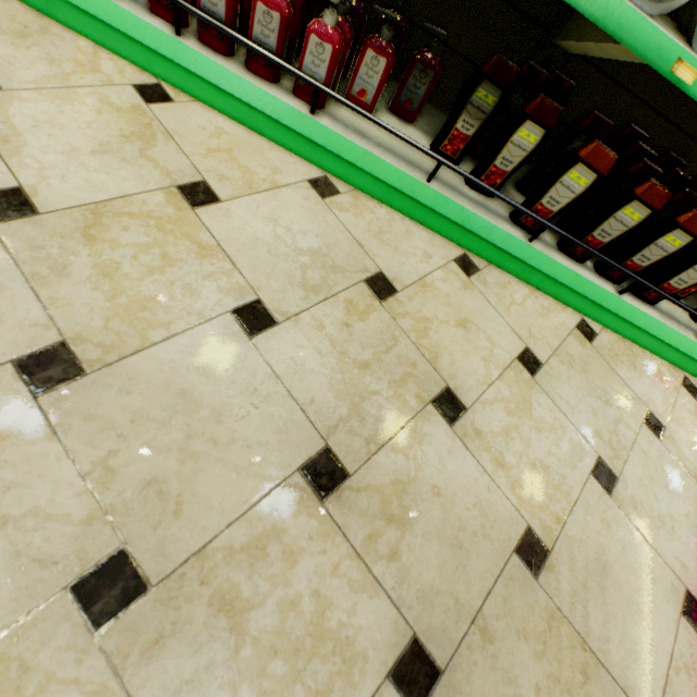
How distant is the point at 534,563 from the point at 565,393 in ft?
2.01

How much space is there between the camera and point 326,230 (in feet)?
3.88

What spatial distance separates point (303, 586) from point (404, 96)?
1599 millimetres

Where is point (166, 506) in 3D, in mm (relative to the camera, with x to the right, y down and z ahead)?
(-363, 315, 693)

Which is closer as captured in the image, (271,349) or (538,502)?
(271,349)

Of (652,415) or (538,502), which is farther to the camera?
(652,415)

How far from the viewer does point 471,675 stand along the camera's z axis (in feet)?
2.51

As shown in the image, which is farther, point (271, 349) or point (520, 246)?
point (520, 246)

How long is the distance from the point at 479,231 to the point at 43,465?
4.68 feet

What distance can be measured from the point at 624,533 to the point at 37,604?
4.88 feet

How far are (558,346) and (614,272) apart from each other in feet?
1.28

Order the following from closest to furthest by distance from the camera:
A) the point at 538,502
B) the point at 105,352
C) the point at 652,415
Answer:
the point at 105,352, the point at 538,502, the point at 652,415

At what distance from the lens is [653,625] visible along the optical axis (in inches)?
39.1

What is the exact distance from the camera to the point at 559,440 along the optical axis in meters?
1.17

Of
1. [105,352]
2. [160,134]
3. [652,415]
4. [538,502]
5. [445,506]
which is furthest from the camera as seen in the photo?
[652,415]

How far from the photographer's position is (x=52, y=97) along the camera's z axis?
1.01 metres

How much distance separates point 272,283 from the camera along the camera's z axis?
101cm

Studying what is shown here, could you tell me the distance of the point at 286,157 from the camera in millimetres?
1269

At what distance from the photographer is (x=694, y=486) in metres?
1.32

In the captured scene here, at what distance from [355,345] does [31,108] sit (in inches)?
43.9

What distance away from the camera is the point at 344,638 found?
0.71m

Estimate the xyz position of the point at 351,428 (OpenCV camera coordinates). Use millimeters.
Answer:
(7, 209, 909)

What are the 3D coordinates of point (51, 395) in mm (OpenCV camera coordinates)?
(-598, 95, 702)
